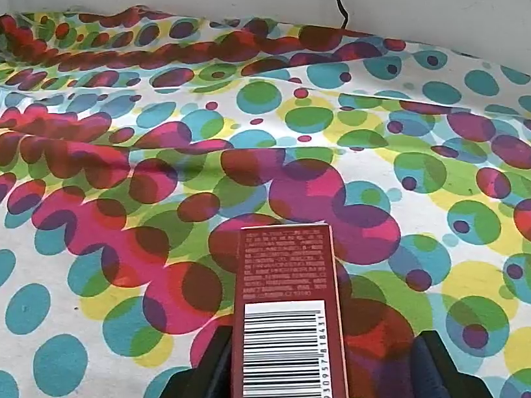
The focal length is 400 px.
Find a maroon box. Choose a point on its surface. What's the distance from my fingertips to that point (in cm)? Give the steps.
Where the fingertips would meet: pixel (328, 350), depth ≈ 12.9 cm
Maroon box: pixel (290, 393), depth ≈ 9.1 cm
Ahead = object depth − fingertip depth = 9.1 − 12.9 = -3.8 cm
Right of the fingertips ≈ -1.0 cm
Down from the fingertips ≈ 0.0 cm
Total distance = √(ahead² + right² + down²) = √((-3.8)² + (-1.0)² + 0.0²) = 3.9 cm
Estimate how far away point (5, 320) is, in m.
0.127
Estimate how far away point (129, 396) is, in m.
0.125
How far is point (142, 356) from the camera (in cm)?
13.6
